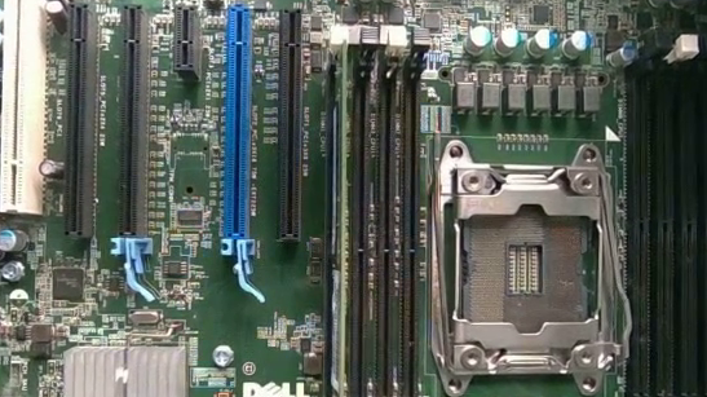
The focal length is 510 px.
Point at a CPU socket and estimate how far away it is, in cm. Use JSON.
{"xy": [527, 287], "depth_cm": 20.6}
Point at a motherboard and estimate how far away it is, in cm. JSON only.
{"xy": [361, 177], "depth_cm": 20.4}
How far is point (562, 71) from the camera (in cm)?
21.0
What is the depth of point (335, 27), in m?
0.187
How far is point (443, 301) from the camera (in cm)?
20.2
